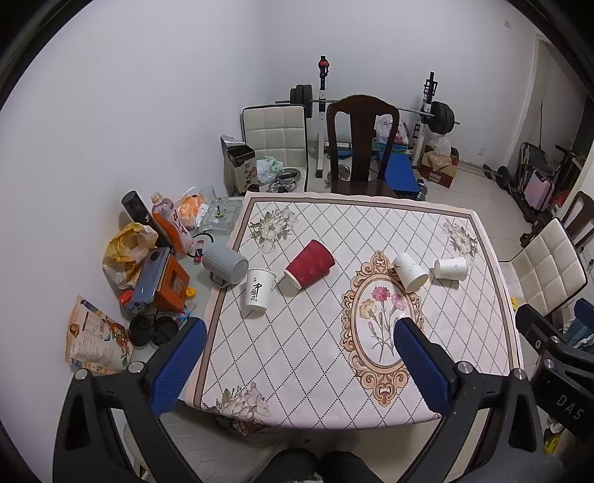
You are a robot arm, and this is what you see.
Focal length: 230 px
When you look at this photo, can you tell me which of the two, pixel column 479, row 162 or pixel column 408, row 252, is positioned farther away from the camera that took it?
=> Pixel column 479, row 162.
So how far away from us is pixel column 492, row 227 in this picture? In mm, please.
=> ~1623 millimetres.
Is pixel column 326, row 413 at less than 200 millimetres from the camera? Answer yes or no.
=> No.
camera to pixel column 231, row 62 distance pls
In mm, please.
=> ~972 millimetres.
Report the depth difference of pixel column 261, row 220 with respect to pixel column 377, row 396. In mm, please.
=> ~333 millimetres.
